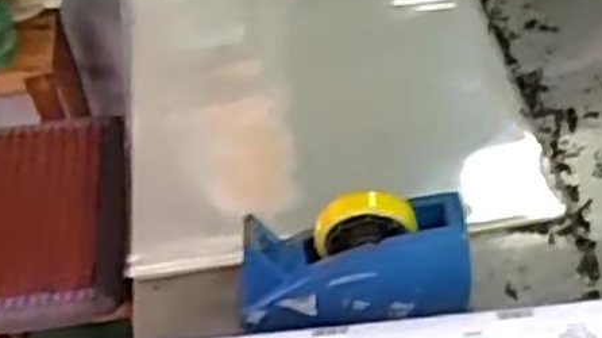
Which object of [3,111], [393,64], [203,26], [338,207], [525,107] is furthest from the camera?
[3,111]

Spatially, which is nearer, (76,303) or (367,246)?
(367,246)

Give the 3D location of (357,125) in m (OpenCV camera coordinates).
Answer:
(0.072, -0.057, 1.248)

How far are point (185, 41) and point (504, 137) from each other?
1.600ft

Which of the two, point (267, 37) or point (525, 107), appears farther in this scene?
point (267, 37)

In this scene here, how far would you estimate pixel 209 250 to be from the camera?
0.913 meters

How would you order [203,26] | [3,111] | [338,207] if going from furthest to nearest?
1. [3,111]
2. [203,26]
3. [338,207]

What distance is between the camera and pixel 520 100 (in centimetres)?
109.4

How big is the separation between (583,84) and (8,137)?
2.478 feet

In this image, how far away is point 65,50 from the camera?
6.002 ft

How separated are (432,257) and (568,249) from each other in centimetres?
17.7

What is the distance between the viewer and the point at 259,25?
1.267 metres

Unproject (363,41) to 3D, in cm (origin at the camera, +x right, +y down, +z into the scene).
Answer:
(8.0, -16.4, 123.6)

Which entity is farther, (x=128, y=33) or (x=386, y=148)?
(x=128, y=33)

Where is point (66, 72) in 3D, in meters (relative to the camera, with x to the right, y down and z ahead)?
(-0.437, -0.181, 1.854)

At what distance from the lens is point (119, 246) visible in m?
1.226

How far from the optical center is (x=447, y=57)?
1.206 m

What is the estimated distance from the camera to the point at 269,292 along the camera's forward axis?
87.0 cm

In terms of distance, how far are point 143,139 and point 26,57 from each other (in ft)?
0.807

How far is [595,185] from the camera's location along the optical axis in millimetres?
990

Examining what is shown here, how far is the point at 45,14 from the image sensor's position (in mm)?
1624

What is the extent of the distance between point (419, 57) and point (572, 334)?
52.2 cm

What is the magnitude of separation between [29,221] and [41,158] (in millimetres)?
93
